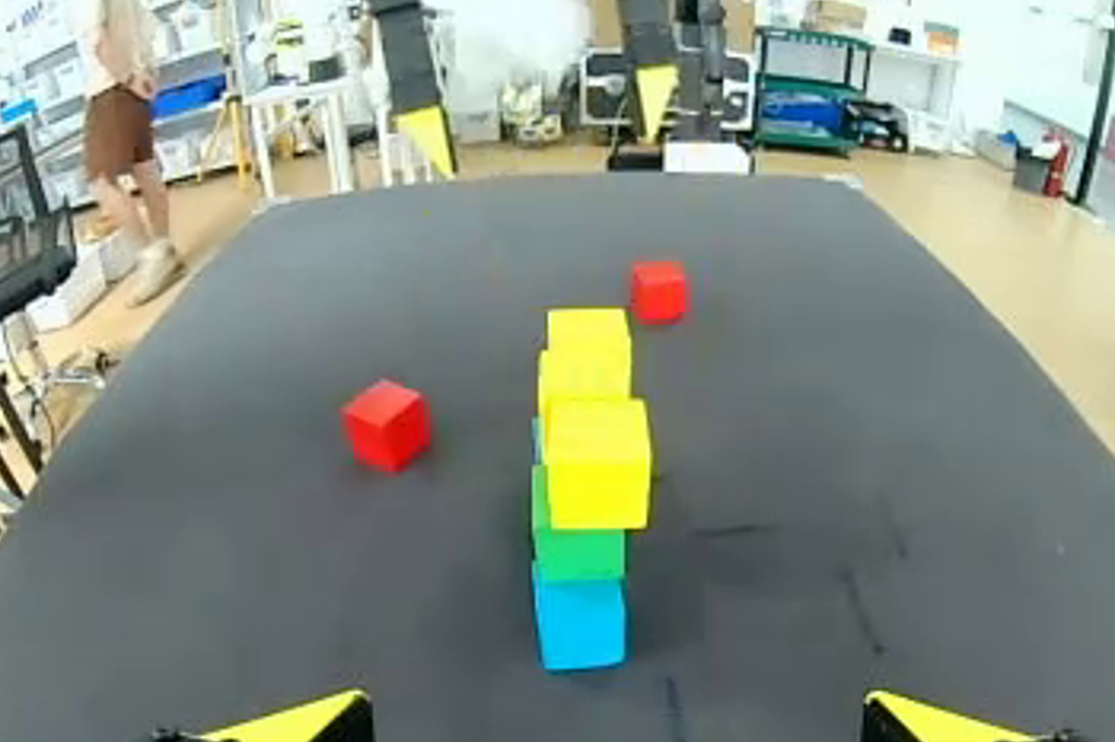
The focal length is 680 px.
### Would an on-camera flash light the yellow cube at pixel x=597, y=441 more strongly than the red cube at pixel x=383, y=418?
yes

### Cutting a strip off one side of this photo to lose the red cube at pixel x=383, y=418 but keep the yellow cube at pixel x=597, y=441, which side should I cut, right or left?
left

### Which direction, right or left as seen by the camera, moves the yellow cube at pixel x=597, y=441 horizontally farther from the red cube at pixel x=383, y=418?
right

